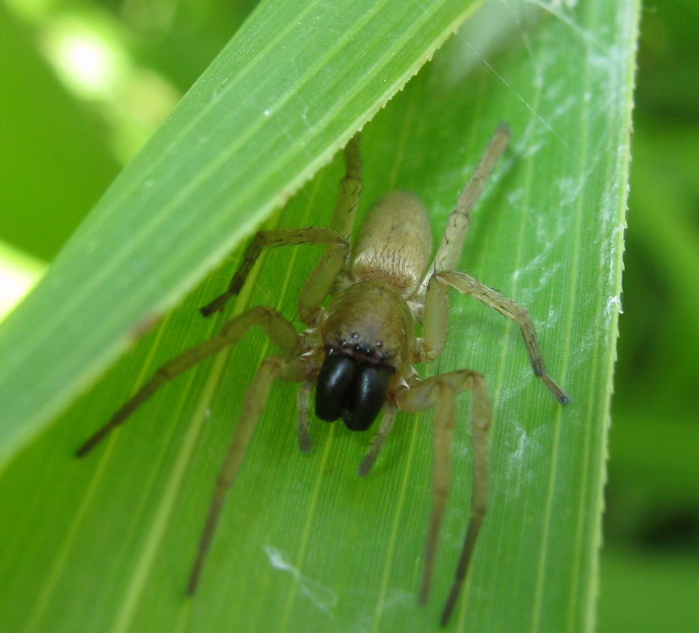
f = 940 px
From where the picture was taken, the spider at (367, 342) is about 3.5 centimeters away.
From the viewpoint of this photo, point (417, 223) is 3.9 centimeters away.
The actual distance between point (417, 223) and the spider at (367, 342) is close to 0.7 centimeters.
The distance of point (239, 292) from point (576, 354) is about 1.2 centimeters.
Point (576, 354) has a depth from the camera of 3.3 centimeters.
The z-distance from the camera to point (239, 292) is 3.5 centimeters.
